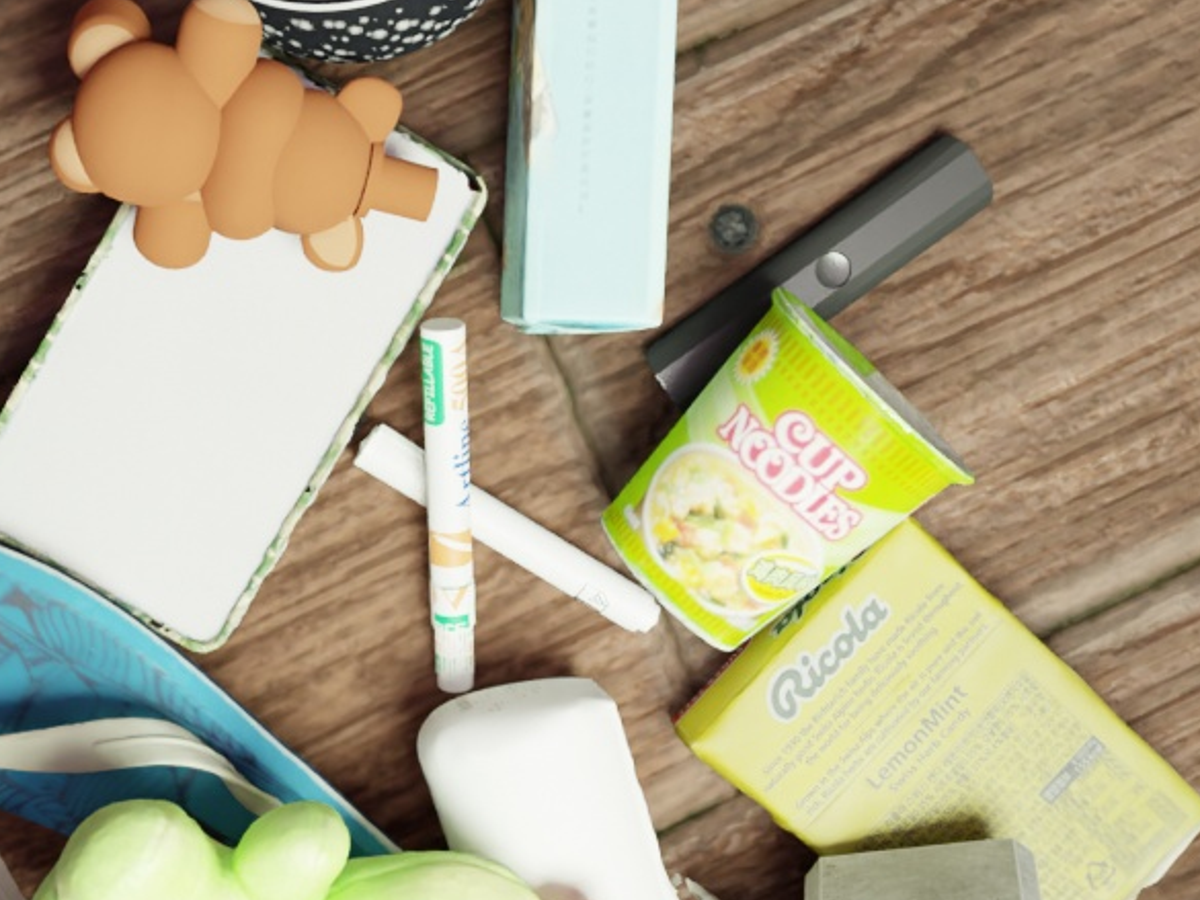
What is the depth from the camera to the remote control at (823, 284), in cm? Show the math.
Edges: (661, 387), (979, 159)
Physical size parallel to the image plane ≈ 14.9 cm
Size in pixels = sqrt((979 - 661)^2 + (387 - 159)^2) = 391 px
Focal length ≈ 1880 px
Depth = focal length * physical size / size in pixels = 1880 * 14.9 / 391 = 71.6 cm
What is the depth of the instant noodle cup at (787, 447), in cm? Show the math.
Edges: (656, 601), (888, 382)
Physical size parallel to the image plane ≈ 11.6 cm
Size in pixels = sqrt((888 - 656)^2 + (601 - 382)^2) = 319 px
Depth = focal length * physical size / size in pixels = 1880 * 11.6 / 319 = 68.4 cm
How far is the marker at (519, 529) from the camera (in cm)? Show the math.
Edges: (364, 441), (655, 624)
Physical size parallel to the image plane ≈ 13.1 cm
Size in pixels = sqrt((655 - 364)^2 + (624 - 441)^2) = 344 px
Depth = focal length * physical size / size in pixels = 1880 * 13.1 / 344 = 71.6 cm
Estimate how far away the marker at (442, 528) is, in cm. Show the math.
Edges: (440, 317), (454, 694)
Physical size parallel to the image plane ≈ 14.0 cm
Size in pixels = sqrt((454 - 440)^2 + (694 - 317)^2) = 377 px
Depth = focal length * physical size / size in pixels = 1880 * 14.0 / 377 = 69.8 cm
